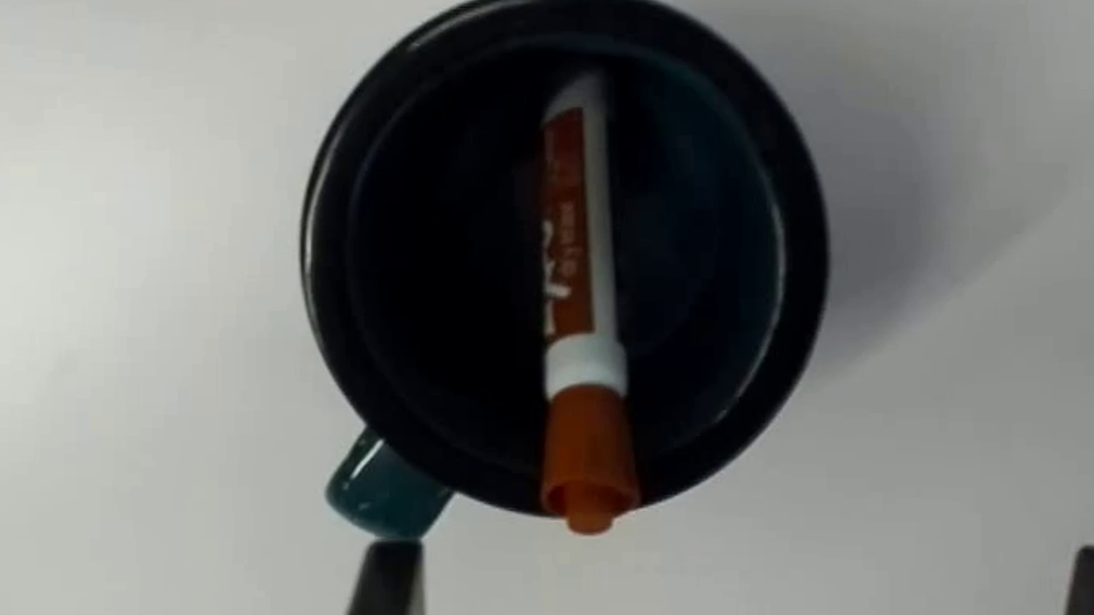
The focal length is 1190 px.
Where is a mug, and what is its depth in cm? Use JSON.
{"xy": [420, 205], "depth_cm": 27.3}
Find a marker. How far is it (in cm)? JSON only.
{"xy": [588, 457], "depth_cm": 23.0}
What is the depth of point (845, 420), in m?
0.34
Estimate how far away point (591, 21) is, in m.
0.22
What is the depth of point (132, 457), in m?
0.35
